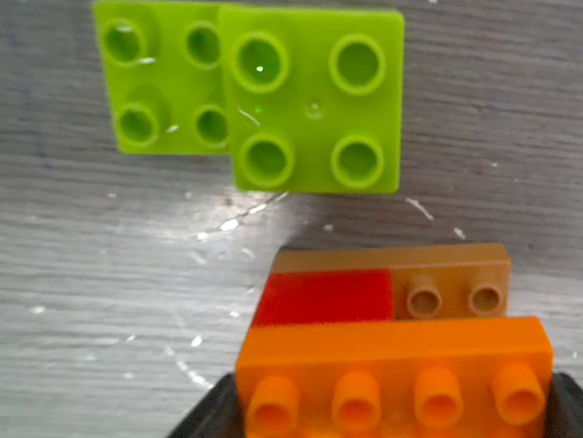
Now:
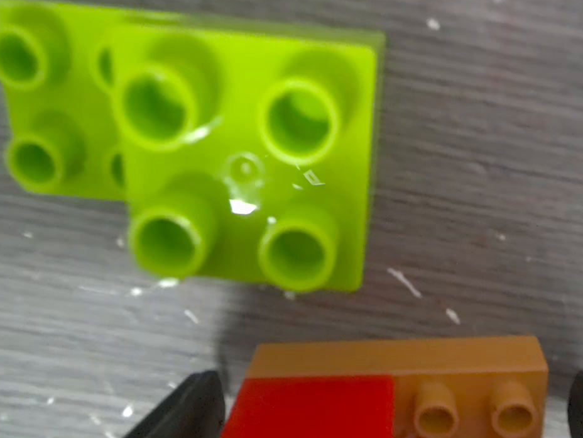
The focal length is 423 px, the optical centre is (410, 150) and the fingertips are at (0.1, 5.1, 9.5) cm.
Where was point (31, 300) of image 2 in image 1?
[114, 251]
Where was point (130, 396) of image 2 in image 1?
[199, 327]
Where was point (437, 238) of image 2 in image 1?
[444, 169]
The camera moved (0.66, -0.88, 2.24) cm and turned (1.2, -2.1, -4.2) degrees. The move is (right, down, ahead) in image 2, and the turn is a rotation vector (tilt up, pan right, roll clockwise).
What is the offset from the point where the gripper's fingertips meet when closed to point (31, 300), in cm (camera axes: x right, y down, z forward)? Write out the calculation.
Match in image 1: (114, 251)
Lens distortion: small
Corrected for the turn = (114, 251) rotated by (-1.2, 2.1, 4.2) degrees = (129, 237)
Parallax in x = 129 - 31 = 98 px
Pixels from centre = 129 - 410 = -281 px
Depth = (focal length * move right - pixels from centre * move ahead) / parallax = (423 * 0.66 - (-281) * 2.24) / 98 = (279.18 - (-629.44)) / 98 = 908.62 / 98 = 9.3 cm
Right of the camera: about -8.3 cm
Down from the camera: about 3.1 cm
From the fingertips = (right, down, depth) - fingertips = (-8.3, 3.1, 9.3) - (0.1, 5.1, 9.5) = (-8.4, -2.0, -0.2) cm
Would the fingertips close on that exact spot? no
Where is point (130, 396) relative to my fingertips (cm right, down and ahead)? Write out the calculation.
Match in image 1: (199, 327)
Lens distortion: small
Corrected for the turn = (199, 327) rotated by (-1.2, 2.1, 4.2) degrees = (204, 319)
Parallax in y = 319 - 396 = -77 px
Pixels from centre = 319 - 150 = 169 px
Depth = (focal length * move down - pixels from centre * move ahead) / parallax = (423 * (-0.88) - 169 * 2.24) / (-77) = (-372.24 - 378.56) / (-77) = -750.8 / (-77) = 9.8 cm
Right of the camera: about -6.4 cm
Down from the camera: about 5.3 cm
From the fingertips = (right, down, depth) - fingertips = (-6.4, 5.3, 9.8) - (0.1, 5.1, 9.5) = (-6.5, 0.2, 0.3) cm
Would the fingertips close on that exact spot? no
